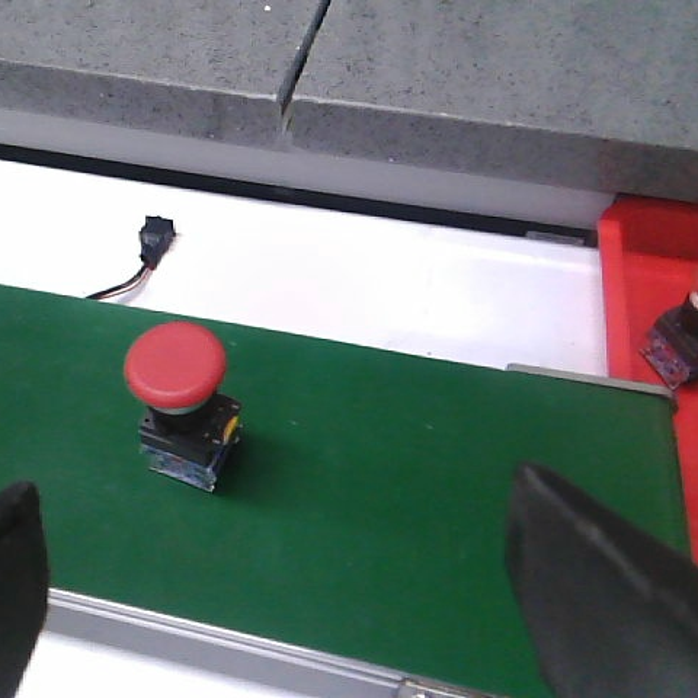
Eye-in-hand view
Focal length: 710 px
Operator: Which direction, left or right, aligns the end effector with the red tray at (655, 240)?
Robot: right
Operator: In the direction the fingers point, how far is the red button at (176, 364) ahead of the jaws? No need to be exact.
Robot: 0.14 meters
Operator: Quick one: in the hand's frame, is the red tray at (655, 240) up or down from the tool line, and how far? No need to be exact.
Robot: 0.04 meters down
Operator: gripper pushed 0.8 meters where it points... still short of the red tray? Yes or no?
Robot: no
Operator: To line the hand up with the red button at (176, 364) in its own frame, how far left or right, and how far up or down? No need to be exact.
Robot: 0.04 meters left, 0.03 meters down
